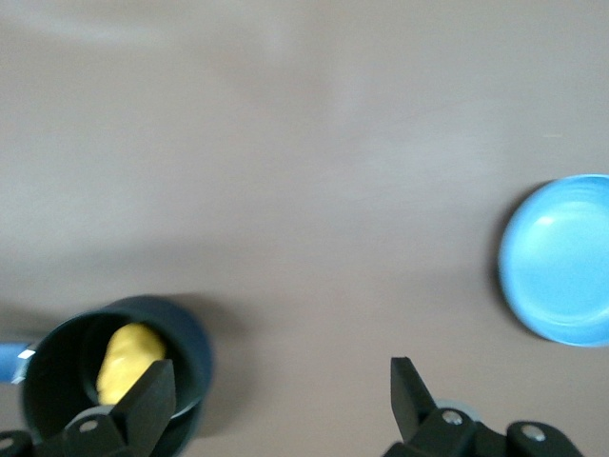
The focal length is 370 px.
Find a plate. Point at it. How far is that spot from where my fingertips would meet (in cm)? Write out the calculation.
Where the fingertips would meet: at (282, 364), depth ≈ 16.4 cm
Plate: at (555, 243), depth ≈ 42.5 cm
Forward = object depth − fingertip depth = 42.5 − 16.4 = 26.1 cm
Right of the fingertips ≈ 30.0 cm
Down from the fingertips ≈ -4.4 cm
Total distance = √(forward² + right² + down²) = √(26.1² + 30.0² + (-4.4)²) = 40.0 cm
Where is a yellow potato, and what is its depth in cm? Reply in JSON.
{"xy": [134, 347], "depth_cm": 38.1}
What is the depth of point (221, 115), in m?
0.411
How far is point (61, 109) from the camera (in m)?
0.404
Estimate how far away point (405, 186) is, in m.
0.423
